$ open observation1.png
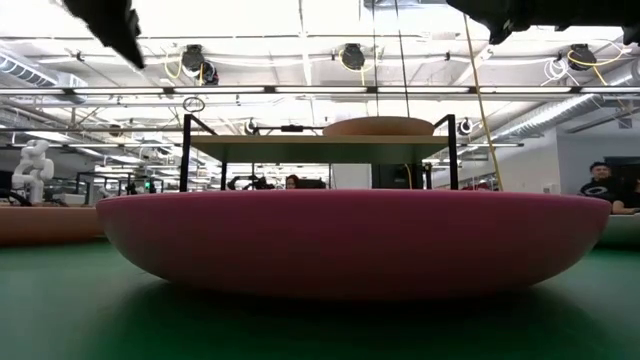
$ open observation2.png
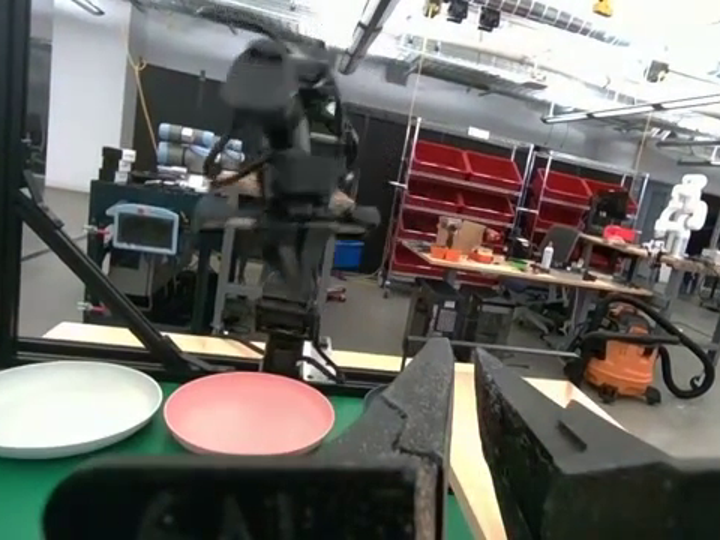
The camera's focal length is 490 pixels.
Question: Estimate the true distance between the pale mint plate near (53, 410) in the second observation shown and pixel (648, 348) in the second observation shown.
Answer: Around 3.19 meters.

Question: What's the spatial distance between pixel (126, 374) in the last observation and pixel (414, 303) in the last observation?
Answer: Around 2.67 meters.

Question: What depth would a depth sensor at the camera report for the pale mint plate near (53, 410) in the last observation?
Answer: Around 0.57 meters.

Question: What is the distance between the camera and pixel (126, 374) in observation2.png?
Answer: Around 0.64 meters.

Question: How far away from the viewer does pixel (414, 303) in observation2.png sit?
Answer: Around 3.22 meters.

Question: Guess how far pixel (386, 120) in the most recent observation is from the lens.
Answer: Around 3.88 meters.

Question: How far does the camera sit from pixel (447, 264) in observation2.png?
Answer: Around 2.94 meters.

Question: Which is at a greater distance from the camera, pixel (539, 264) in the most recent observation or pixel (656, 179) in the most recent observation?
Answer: Pixel (656, 179) in the most recent observation.

